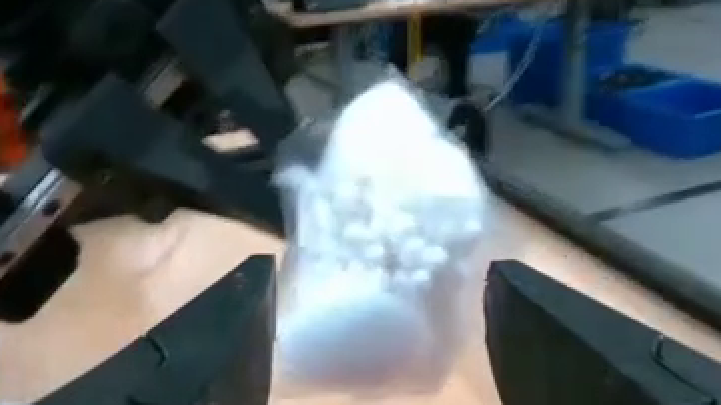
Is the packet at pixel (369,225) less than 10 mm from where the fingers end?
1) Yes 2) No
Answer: 2) No
